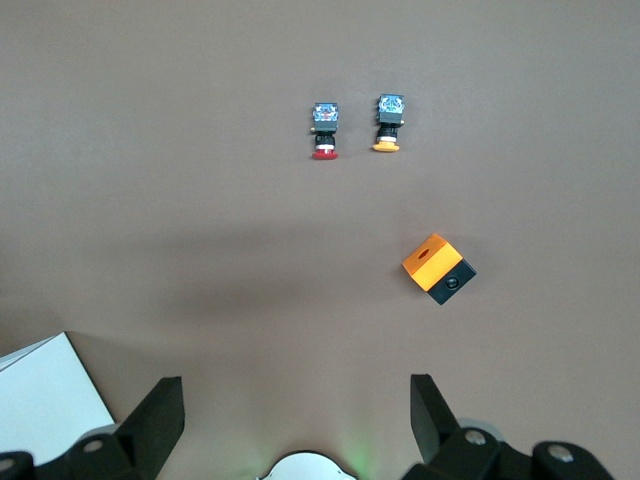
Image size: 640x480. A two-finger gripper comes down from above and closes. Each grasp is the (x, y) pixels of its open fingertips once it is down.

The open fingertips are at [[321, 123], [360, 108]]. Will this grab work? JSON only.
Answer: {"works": false, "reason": "finger_hits_object"}

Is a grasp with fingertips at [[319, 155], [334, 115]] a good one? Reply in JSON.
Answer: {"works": false, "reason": "too_narrow"}

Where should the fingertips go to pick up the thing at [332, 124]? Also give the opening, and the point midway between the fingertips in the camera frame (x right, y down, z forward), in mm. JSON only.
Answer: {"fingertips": [[308, 132], [343, 132]], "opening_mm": 53, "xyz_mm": [5, -164, 581]}

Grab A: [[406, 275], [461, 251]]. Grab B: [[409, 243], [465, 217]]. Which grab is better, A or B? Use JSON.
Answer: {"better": "A", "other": "slips"}

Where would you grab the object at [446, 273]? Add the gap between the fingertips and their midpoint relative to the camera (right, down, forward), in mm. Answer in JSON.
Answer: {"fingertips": [[417, 289], [459, 248]], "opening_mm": 88, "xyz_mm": [174, 41, 582]}

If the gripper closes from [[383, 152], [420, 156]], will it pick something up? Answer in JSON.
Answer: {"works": false, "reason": "finger_hits_object"}

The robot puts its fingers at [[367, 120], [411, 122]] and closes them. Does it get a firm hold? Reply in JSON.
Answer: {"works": true}

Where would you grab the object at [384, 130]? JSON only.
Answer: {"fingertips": [[369, 122], [408, 126]]}

